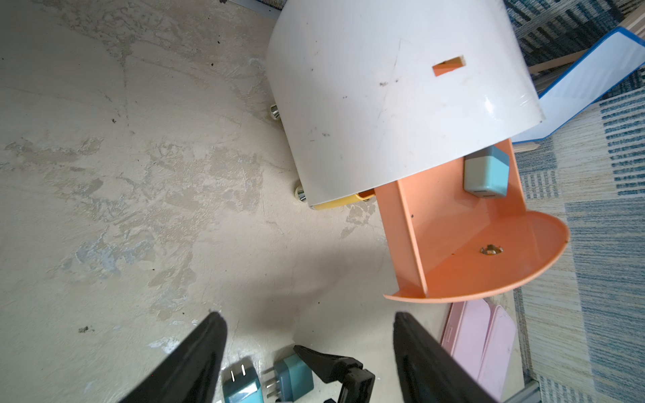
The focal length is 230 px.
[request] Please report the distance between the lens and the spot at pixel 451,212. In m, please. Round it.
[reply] The spot at pixel 451,212 lies at roughly 0.23 m from the camera.
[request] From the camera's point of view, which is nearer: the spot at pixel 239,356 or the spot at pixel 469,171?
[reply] In the depth comparison of the spot at pixel 239,356 and the spot at pixel 469,171, the closer one is the spot at pixel 469,171.
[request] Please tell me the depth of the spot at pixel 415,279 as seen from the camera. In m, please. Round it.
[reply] Seen from the camera, the spot at pixel 415,279 lies at a depth of 0.17 m.
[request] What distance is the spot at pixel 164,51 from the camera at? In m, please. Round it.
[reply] Relative to the camera, the spot at pixel 164,51 sits at a depth of 0.29 m.
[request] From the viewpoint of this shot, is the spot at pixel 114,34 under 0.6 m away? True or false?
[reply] true
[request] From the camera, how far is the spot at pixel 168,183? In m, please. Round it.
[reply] From the lens, the spot at pixel 168,183 is about 0.28 m away.
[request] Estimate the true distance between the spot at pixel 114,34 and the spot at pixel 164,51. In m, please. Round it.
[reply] The vector from the spot at pixel 114,34 to the spot at pixel 164,51 has a length of 0.05 m.
